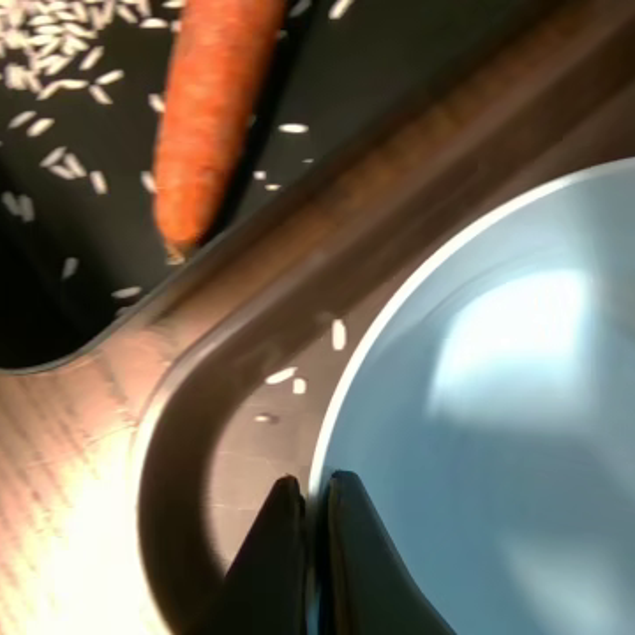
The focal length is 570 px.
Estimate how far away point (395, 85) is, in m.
0.14
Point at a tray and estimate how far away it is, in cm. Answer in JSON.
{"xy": [228, 425], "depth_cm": 13.9}
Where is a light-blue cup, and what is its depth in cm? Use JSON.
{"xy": [600, 420], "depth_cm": 12.5}
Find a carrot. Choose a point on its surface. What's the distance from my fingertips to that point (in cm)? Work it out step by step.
Where the fingertips would meet: at (302, 525), depth ≈ 9.5 cm
Carrot: at (228, 34), depth ≈ 12.3 cm
Forward = object depth - fingertip depth = 12.3 - 9.5 = 2.8 cm
Right of the fingertips ≈ -1.6 cm
Down from the fingertips ≈ -9.6 cm
Total distance = √(forward² + right² + down²) = √(2.8² + (-1.6)² + (-9.6)²) = 10.1 cm
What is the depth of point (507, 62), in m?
0.13
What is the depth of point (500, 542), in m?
0.13
